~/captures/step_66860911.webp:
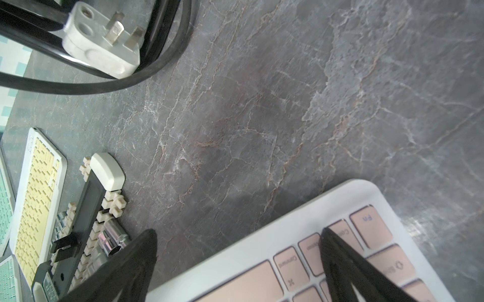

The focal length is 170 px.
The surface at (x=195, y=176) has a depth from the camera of 15.8 cm.
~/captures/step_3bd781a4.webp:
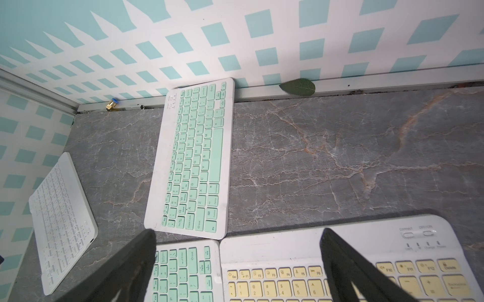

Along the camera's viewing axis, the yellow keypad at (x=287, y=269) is 20.0 cm out.
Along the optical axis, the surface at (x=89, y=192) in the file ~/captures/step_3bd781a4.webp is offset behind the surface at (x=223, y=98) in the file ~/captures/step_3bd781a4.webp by 6.2 cm.
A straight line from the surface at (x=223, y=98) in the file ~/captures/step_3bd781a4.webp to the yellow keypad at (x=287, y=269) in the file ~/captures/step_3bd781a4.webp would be 25.4 cm long.
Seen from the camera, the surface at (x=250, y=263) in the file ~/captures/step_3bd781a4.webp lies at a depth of 21.6 cm.
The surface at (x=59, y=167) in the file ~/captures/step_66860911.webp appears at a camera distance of 26.7 cm.
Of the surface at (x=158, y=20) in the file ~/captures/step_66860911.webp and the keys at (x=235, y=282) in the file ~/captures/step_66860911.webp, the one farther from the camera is the surface at (x=158, y=20) in the file ~/captures/step_66860911.webp.
